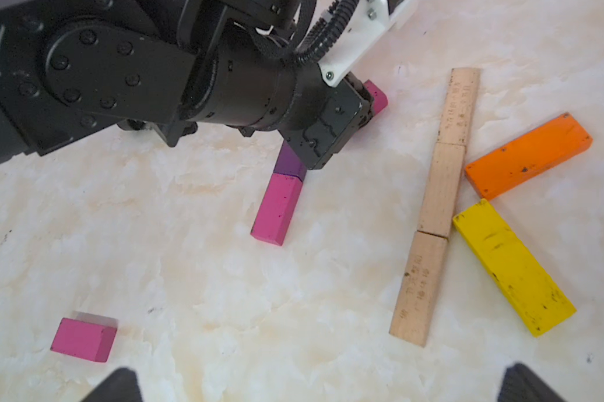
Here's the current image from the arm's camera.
### Would you mind estimating how wide the yellow block at (528, 288) is (m)?
0.030

### Which is closer: the purple block at (287, 166), the yellow block at (528, 288)?
yellow block

### Camera-to-orange block at (559, 140) range (m)?
0.303

